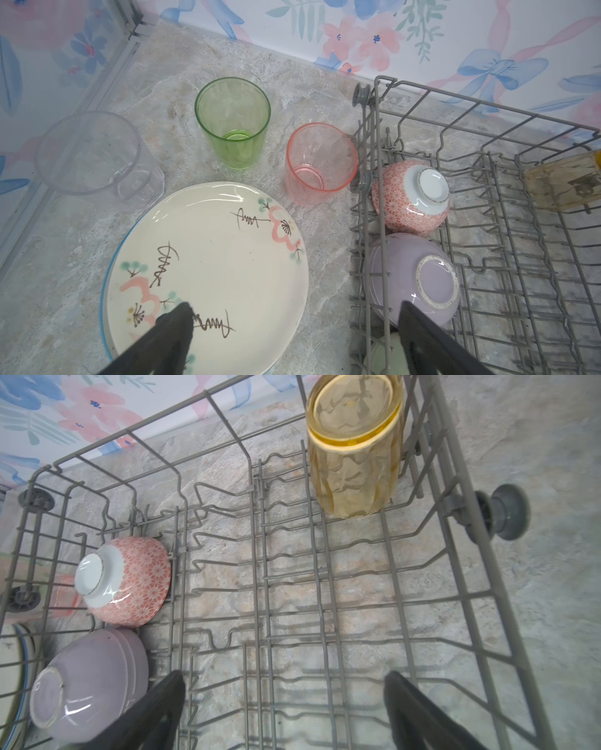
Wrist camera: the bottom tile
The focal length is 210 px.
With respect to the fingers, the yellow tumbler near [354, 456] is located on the right.
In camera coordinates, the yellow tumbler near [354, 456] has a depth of 14.3 centimeters.
